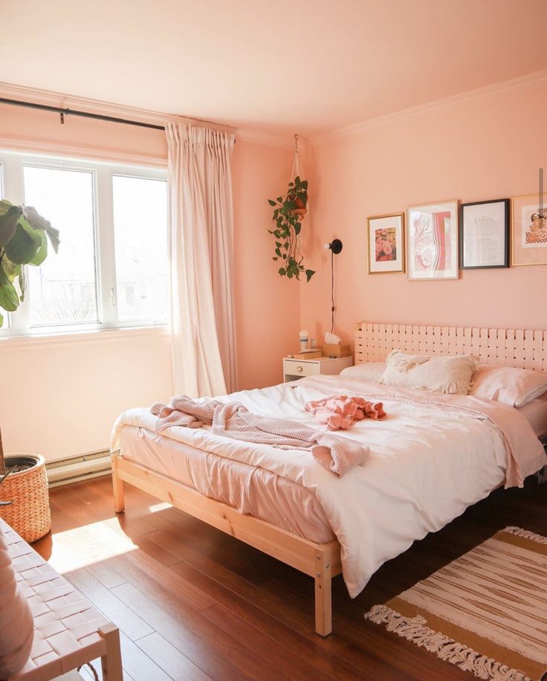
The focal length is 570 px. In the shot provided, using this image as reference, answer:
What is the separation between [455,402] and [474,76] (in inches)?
83.1

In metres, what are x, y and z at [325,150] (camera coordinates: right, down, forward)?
(0.46, -1.69, 5.10)

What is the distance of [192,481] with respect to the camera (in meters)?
2.83

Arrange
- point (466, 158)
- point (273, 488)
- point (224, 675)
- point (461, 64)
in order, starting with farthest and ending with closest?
1. point (466, 158)
2. point (461, 64)
3. point (273, 488)
4. point (224, 675)

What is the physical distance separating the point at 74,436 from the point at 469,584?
2.83m

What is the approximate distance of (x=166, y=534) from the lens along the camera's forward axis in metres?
3.13

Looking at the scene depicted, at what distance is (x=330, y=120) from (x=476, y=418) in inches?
109

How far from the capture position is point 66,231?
417 cm

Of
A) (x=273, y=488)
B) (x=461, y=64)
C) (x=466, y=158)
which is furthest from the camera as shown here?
(x=466, y=158)

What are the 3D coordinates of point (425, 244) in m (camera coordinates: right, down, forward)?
(1.17, -0.74, 4.38)

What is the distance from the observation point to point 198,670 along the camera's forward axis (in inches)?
79.0

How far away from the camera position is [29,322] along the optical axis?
3969mm

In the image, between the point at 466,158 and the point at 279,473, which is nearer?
the point at 279,473

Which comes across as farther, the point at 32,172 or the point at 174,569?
the point at 32,172

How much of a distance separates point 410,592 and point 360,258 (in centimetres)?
305

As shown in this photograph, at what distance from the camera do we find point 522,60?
3445 millimetres

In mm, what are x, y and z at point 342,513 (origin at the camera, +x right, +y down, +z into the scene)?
(256, 643, 2127)

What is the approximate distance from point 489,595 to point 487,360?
1.93 meters

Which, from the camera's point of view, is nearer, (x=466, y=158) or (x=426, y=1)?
(x=426, y=1)

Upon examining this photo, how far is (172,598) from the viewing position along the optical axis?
97.5 inches

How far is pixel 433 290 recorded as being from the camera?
14.4 feet

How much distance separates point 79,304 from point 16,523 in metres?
1.75

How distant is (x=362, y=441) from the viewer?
8.84ft
